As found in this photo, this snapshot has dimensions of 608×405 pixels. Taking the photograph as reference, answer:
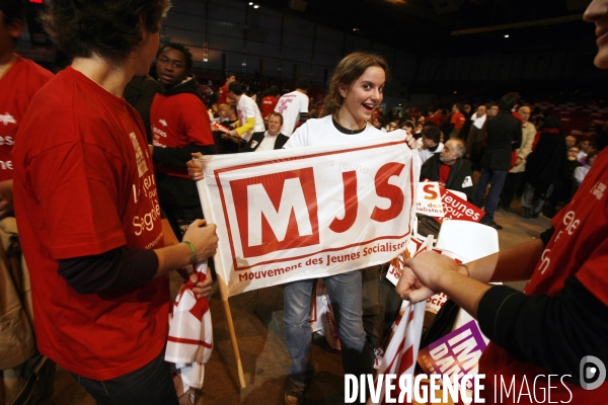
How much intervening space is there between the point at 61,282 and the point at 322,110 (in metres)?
1.84

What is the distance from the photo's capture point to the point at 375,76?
2.10 metres

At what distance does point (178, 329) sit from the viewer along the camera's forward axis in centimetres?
130

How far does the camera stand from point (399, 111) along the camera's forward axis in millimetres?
17531

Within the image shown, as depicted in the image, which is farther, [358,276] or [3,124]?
[358,276]

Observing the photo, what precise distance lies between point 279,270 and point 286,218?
32 centimetres

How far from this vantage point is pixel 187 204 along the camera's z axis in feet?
9.36

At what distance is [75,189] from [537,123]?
12030mm

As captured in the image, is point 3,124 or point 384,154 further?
point 384,154

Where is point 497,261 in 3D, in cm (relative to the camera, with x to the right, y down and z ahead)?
(72, 22, 127)

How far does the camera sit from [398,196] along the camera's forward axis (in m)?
2.24

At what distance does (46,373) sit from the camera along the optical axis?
1636mm

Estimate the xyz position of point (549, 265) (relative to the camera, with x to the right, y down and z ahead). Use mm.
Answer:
(680, 175, 940)

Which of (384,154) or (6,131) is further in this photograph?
(384,154)

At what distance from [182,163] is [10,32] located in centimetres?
126

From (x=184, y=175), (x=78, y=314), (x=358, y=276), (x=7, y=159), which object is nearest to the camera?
(x=78, y=314)

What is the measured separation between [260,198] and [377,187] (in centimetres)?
75

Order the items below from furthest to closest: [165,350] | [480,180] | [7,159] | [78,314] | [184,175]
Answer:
[480,180], [184,175], [7,159], [165,350], [78,314]

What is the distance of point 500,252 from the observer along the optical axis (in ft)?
4.25

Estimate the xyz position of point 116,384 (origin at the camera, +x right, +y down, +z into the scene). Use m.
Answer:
(-0.60, 0.58, 1.09)

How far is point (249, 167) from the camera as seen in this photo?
1933 millimetres

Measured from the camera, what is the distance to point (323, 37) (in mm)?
22859

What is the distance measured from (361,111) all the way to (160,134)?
1678 mm
